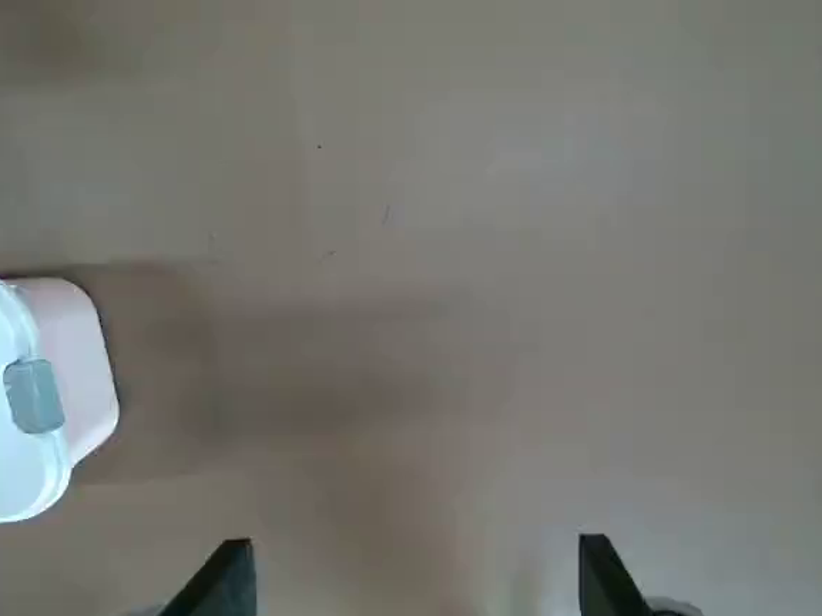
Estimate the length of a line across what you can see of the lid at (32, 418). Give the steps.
Real size ≈ 18.5 cm
Edge pixels: (32, 317), (32, 515)
Size in the image = 515 − 317 = 198 px
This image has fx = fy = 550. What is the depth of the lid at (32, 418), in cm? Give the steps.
Distance from the camera = focal length × real size ÷ size in the image = 550 × 18.5 ÷ 198 = 51.4 cm
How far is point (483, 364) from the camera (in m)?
0.63
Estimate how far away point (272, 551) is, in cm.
68.5
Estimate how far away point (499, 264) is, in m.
0.60
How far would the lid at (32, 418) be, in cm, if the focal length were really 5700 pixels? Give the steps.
Distance from the camera = focal length × real size ÷ size in the image = 5700 × 18.5 ÷ 198 = 532.6 cm
